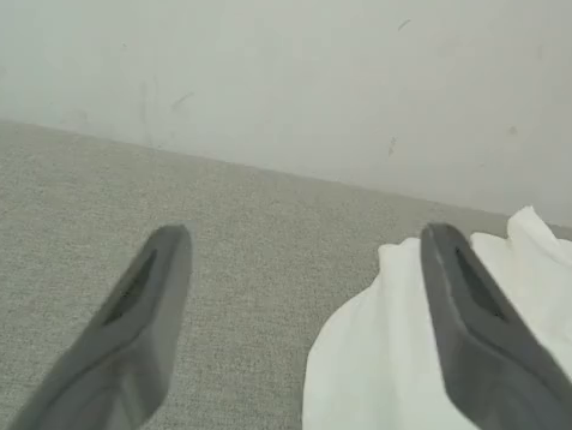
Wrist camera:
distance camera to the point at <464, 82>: 58.1 cm
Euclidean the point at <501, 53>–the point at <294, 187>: 27.4 cm
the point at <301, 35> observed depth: 55.6 cm
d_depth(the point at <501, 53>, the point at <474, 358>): 48.5 cm
